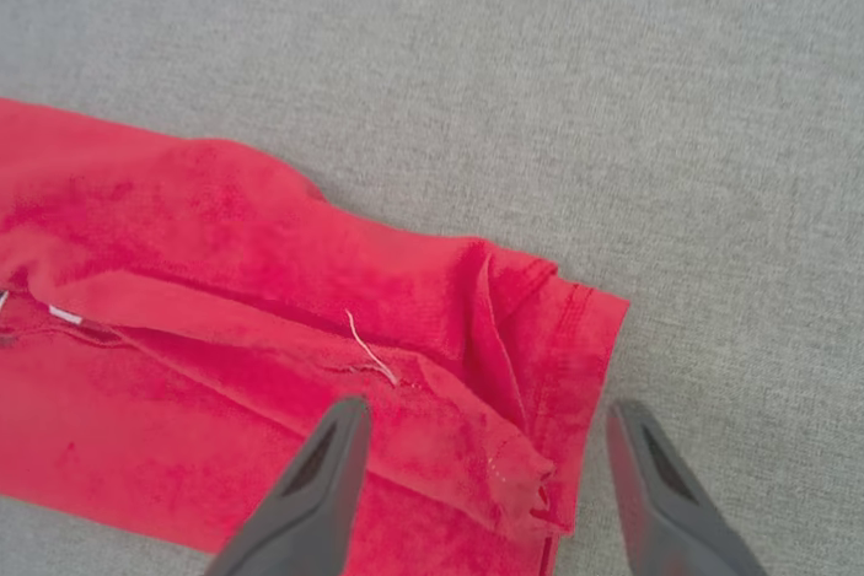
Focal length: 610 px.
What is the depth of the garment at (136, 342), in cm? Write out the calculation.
True size ≈ 14.3 cm
Edges: (83, 514), (199, 140)
Size in pixels = √((199 - 83)² + (514 - 140)²) = 392 px
Depth = focal length · true size / size in pixels = 610 · 14.3 / 392 = 22.3 cm
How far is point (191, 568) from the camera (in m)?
0.21
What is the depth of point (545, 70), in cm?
23.7
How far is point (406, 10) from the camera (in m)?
0.25
